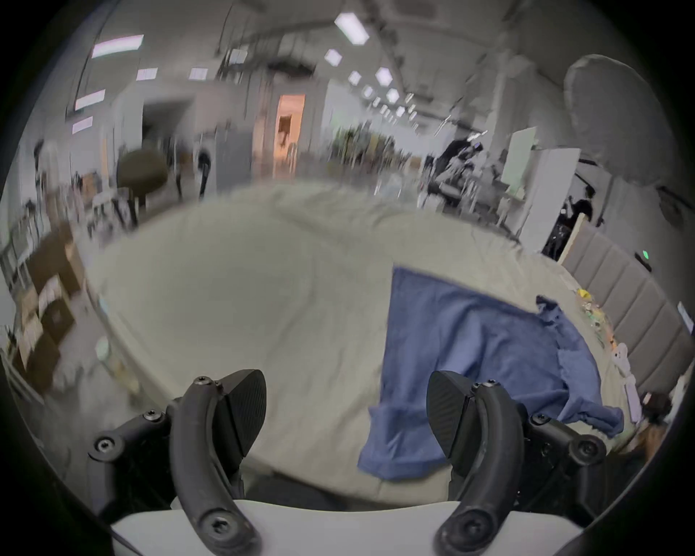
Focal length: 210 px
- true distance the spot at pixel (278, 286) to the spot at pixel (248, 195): 27.2 in
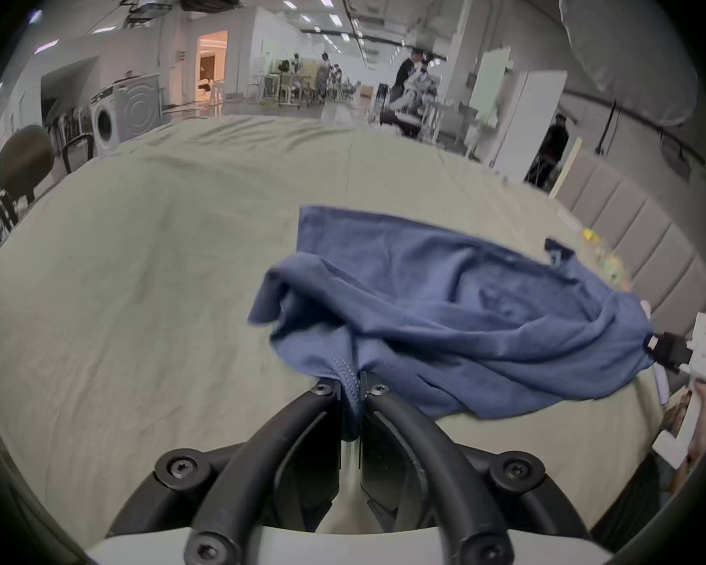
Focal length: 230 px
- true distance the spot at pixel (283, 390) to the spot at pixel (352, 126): 34.4 in
